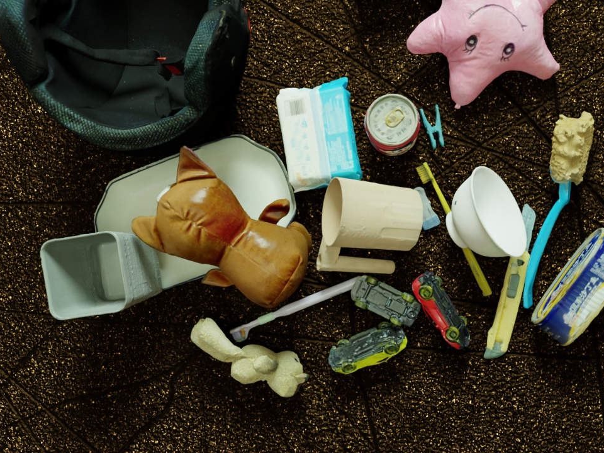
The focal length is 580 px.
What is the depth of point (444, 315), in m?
0.719
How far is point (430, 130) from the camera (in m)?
0.741
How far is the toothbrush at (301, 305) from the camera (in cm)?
76.0
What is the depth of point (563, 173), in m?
0.697
